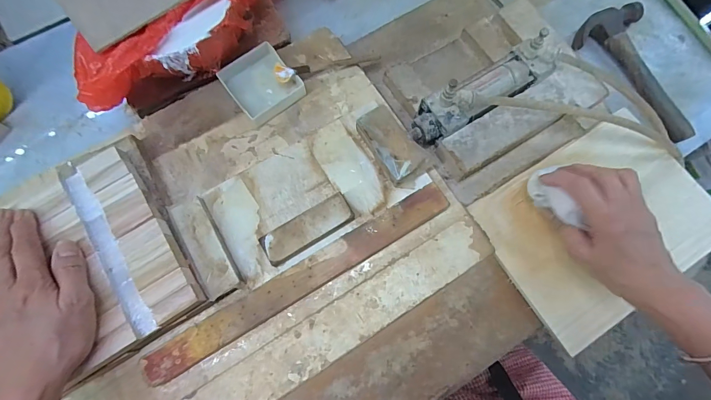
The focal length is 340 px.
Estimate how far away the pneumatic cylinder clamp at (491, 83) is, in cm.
36.3
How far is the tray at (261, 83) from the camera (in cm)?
38.6
